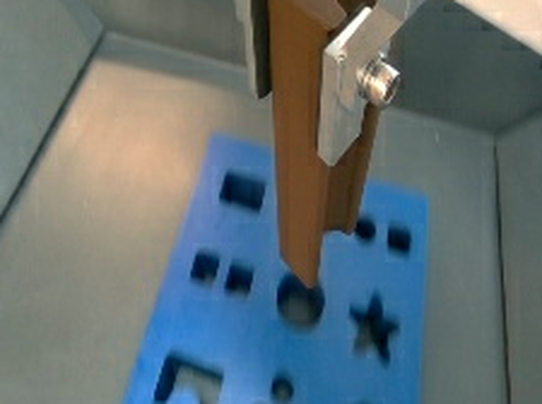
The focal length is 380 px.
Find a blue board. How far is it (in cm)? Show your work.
Pixel: (246, 376)
Endpoints: (159, 291), (420, 369)
Span in pixels = sqrt((420 - 159)**2 + (369 - 291)**2) = 272 px
Real span ~ 22.8 cm
Distance from the camera = focal length * real span / span in pixels = 380 * 22.8 / 272 = 31.9 cm
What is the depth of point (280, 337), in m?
0.318
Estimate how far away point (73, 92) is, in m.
0.479
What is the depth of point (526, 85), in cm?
41.5
